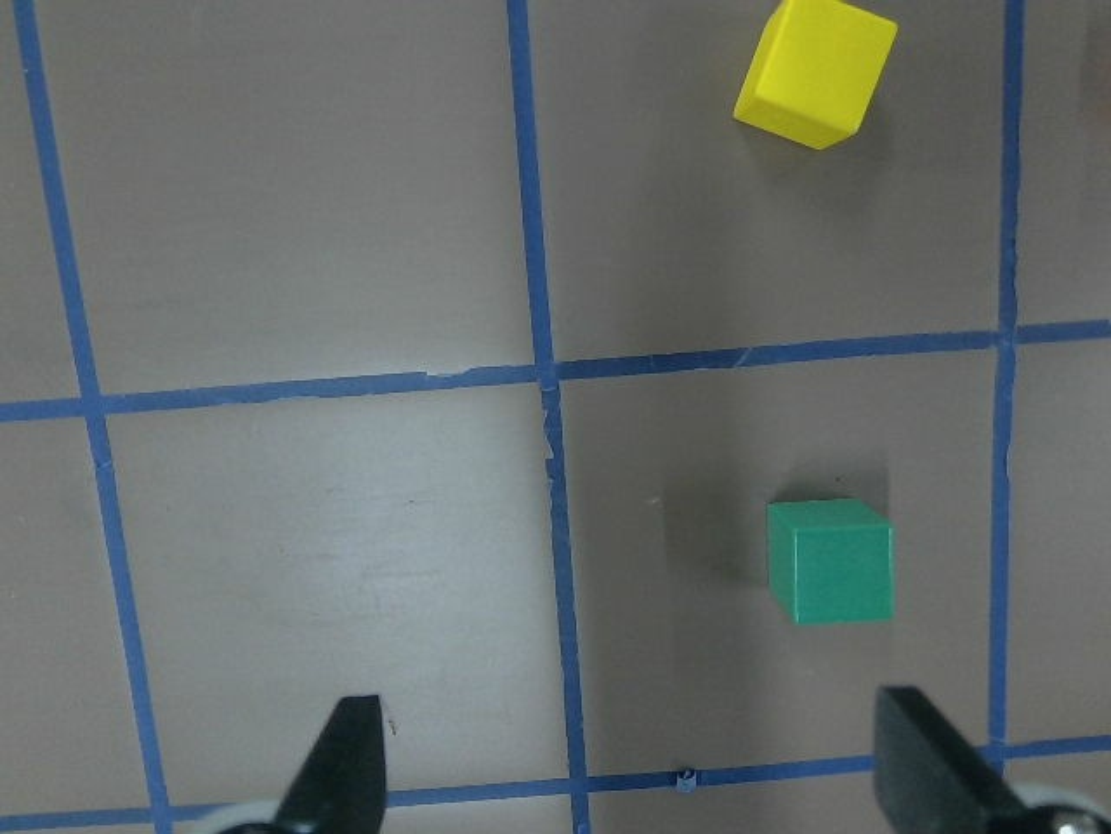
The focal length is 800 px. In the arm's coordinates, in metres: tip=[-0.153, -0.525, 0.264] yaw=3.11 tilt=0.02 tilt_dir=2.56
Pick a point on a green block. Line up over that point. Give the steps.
Green block: pixel (830, 548)
Spot straight below the gripper: (578, 465)
Offset right in the image: about 0.118 m
Offset up in the image: about -0.035 m
Image right, in the arm's axes = (cos(yaw), sin(yaw)) = (cos(3.11), sin(3.11)) = (-1.000, 0.032)
Image up, in the arm's axes = (-sin(yaw), cos(yaw)) = (-0.032, -1.000)
Move = offset right * image right + offset up * image up = 0.118 * (-1.000, 0.032) + (-0.035) * (-0.032, -1.000) = (-0.117, 0.039) m
Goal = tip + move = (-0.153, -0.525) + (-0.117, 0.039) = (-0.270, -0.486) m
Distance to move = sqrt((-0.117)^2 + 0.039^2) = 0.123 m
Lined up before the move (within 0.02 m)? 0.123 >= 0.02, so no
